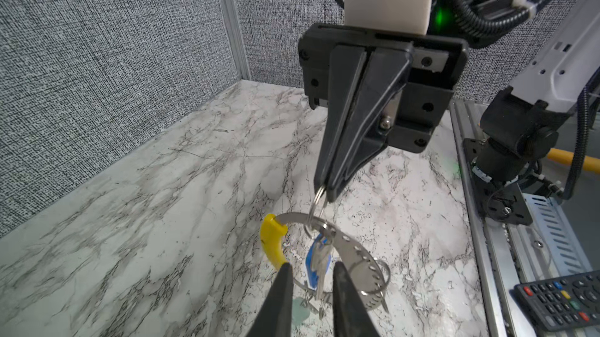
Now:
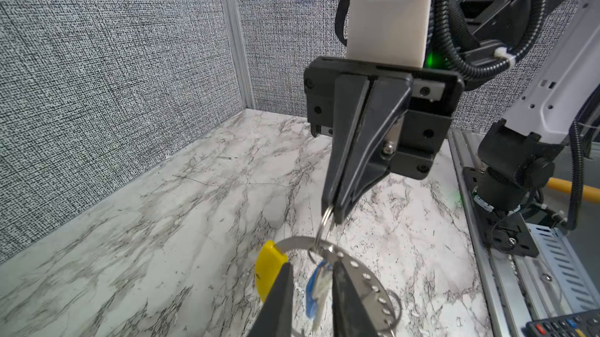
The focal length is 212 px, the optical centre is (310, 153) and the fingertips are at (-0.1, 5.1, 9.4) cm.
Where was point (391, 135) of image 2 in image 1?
[389, 109]
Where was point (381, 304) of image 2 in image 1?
[372, 271]
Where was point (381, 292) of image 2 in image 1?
[371, 262]
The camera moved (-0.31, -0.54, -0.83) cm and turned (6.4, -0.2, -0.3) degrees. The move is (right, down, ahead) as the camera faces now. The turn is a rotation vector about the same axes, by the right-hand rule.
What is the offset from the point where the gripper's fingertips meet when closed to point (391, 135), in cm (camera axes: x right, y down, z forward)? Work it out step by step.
In image 1: (389, 109)
Lens distortion: small, but non-square pixels can throw off triangulation
Depth by eye ≈ 14.0 cm
Right of the camera = (x - centre x) * depth / focal length = (391 - 310) * 14.0 / 212 = 5.3 cm
Down from the camera = (y - centre y) * depth / focal length = (135 - 153) * 14.0 / 212 = -1.2 cm
From the fingertips = (right, down, depth) - fingertips = (5.3, -1.2, 14.0) - (-0.1, 5.1, 9.4) = (5.4, -6.3, 4.6) cm
Is that point where the fingertips would close? no
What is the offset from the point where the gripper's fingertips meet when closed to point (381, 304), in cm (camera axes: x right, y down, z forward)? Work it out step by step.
In image 1: (372, 271)
Lens distortion: small
Without the rotation = (372, 271) rotated by (-6.4, 0.2, 0.3) degrees = (377, 305)
Disparity in x = 377 - 381 = -4 px, too small to triangulate
Depth by eye ≈ 11.3 cm
Right of the camera ≈ 3.8 cm
Down from the camera ≈ 7.6 cm
From the fingertips = (right, down, depth) - fingertips = (3.8, 7.6, 11.3) - (-0.1, 5.1, 9.4) = (3.9, 2.5, 1.9) cm
Is that point where the fingertips would close? no
